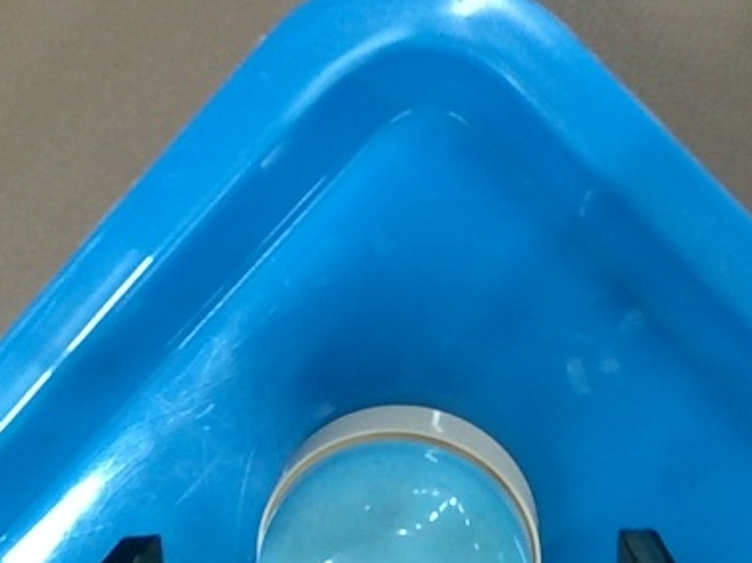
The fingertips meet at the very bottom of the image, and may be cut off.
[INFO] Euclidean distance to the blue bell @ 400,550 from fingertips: 4 cm.
